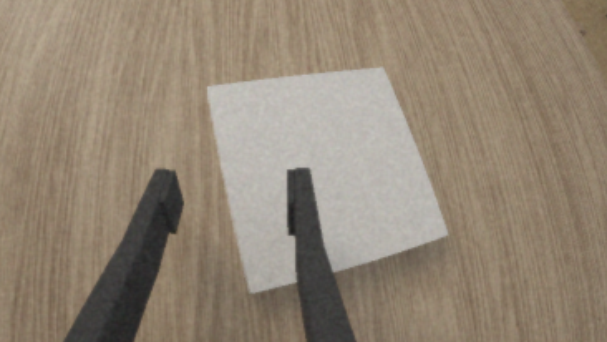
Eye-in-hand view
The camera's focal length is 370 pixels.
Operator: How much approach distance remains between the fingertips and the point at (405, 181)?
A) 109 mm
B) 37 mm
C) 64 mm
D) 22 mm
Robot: D
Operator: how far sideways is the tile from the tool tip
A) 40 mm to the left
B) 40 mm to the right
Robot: B
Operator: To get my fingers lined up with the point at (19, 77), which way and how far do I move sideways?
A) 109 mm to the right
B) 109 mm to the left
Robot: B
